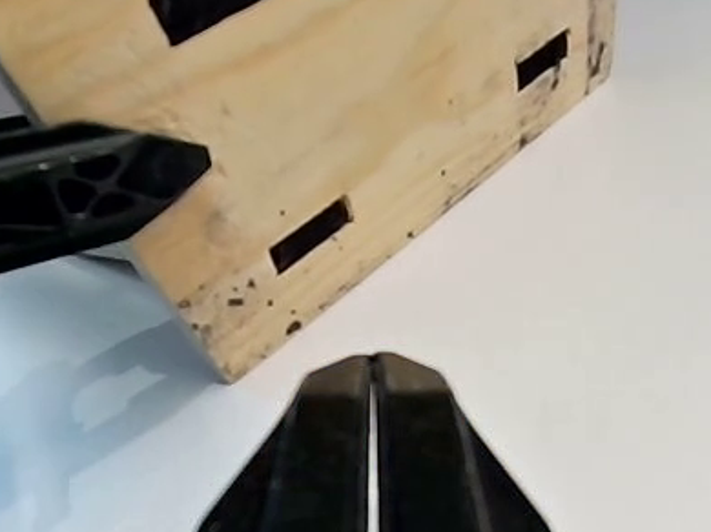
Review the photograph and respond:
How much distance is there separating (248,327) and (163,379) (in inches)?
1.94

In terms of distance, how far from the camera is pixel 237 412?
0.627 feet

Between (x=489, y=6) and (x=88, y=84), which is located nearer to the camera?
(x=88, y=84)

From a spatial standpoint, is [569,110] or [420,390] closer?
[420,390]

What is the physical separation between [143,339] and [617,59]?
0.943ft

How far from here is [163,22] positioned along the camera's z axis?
0.162m

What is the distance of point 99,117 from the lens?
153 mm

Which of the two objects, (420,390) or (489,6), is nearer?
(420,390)

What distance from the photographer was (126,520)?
164 millimetres

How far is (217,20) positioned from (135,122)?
39mm

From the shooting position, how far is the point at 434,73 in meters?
0.227

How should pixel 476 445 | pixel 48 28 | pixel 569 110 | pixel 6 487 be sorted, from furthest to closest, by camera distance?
pixel 569 110 > pixel 6 487 > pixel 48 28 > pixel 476 445

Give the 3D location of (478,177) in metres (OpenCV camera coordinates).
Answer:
(0.056, -0.039, 0.261)

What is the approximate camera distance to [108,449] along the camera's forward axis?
197 mm

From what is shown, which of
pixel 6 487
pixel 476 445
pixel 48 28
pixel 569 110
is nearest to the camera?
pixel 476 445

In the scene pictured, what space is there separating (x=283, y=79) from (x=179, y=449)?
0.128 meters

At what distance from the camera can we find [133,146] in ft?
0.493

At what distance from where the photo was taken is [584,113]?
0.929ft

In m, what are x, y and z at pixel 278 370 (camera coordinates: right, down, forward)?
(-0.029, 0.039, 0.204)

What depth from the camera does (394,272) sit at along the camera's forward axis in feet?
0.755

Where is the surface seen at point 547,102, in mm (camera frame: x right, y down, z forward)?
(91, -75, 277)

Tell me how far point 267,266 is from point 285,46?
0.071 metres

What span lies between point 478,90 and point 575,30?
0.217ft
